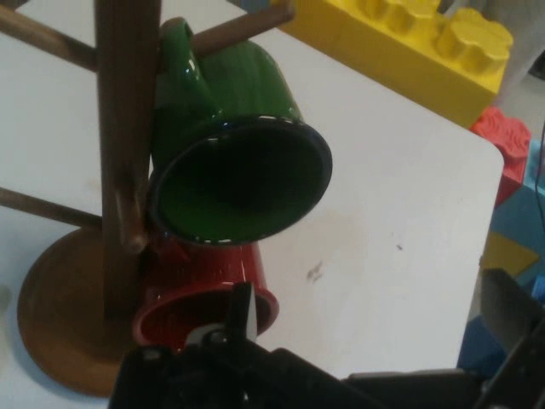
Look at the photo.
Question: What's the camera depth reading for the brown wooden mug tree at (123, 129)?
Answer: Roughly 9.0 inches

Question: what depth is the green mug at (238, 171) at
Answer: Roughly 11.4 inches

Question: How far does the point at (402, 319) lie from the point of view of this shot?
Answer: Roughly 18.7 inches

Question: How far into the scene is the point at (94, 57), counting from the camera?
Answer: Roughly 8.0 inches

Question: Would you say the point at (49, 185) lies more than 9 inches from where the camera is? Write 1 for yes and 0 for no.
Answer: 1

